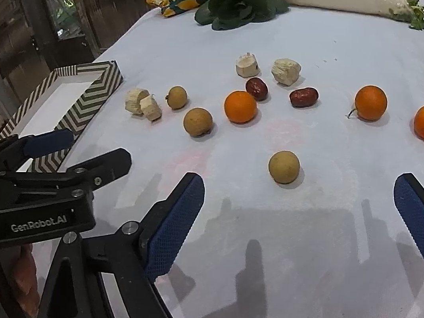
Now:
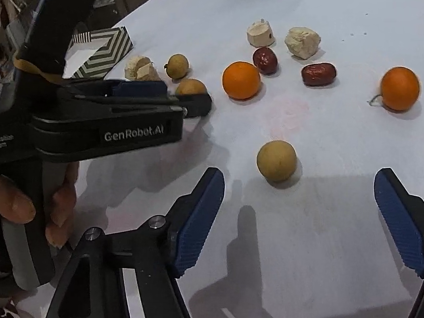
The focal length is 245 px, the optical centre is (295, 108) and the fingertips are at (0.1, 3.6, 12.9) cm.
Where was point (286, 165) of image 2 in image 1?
[294, 169]
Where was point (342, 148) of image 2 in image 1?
[332, 154]
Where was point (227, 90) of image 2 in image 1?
[229, 116]
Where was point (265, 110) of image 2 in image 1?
[264, 129]
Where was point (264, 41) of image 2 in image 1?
[251, 71]
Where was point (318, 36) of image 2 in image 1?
[299, 65]
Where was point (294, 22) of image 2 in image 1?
[275, 53]
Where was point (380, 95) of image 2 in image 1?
[355, 109]
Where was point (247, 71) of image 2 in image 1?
[246, 98]
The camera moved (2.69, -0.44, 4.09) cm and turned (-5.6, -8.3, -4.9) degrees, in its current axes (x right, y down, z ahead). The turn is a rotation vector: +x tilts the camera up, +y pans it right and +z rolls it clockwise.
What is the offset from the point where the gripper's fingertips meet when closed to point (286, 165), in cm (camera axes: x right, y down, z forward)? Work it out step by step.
Match in image 1: (294, 169)
Lens distortion: small
Corrected for the turn = (294, 169) rotated by (5.6, 8.3, 4.9) degrees = (325, 146)
Parallax in x = 325 - 286 = 39 px
Pixels from centre = 325 - 295 = 30 px
Depth = (focal length * move right - pixels from centre * move ahead) / parallax = (245 * 2.69 - 30 * 4.09) / 39 = (659.05 - 122.7) / 39 = 536.35 / 39 = 13.8 cm
Right of the camera = (x - centre x) * depth / focal length = (286 - 295) * 13.8 / 245 = -0.5 cm
Down from the camera = (y - centre y) * depth / focal length = (165 - 108) * 13.8 / 245 = 3.2 cm
Offset = (right, down, depth) - fingertips = (-0.5, 3.2, 13.8) - (0.1, 3.6, 12.9) = (-0.6, -0.4, 0.9) cm
Is that point where the fingertips would close? maybe
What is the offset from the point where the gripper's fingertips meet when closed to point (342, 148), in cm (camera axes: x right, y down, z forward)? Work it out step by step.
Match in image 1: (332, 154)
Lens distortion: small
Corrected for the turn = (332, 154) rotated by (5.6, 8.3, 4.9) degrees = (365, 135)
Parallax in x = 365 - 342 = 23 px
Pixels from centre = 365 - 295 = 70 px
Depth = (focal length * move right - pixels from centre * move ahead) / parallax = (245 * 2.69 - 70 * 4.09) / 23 = (659.05 - 286.3) / 23 = 372.75 / 23 = 16.2 cm
Right of the camera = (x - centre x) * depth / focal length = (342 - 295) * 16.2 / 245 = 3.1 cm
Down from the camera = (y - centre y) * depth / focal length = (148 - 108) * 16.2 / 245 = 2.6 cm
Offset = (right, down, depth) - fingertips = (3.1, 2.6, 16.2) - (0.1, 3.6, 12.9) = (3.0, -1.0, 3.3) cm
Is that point where the fingertips would close? no
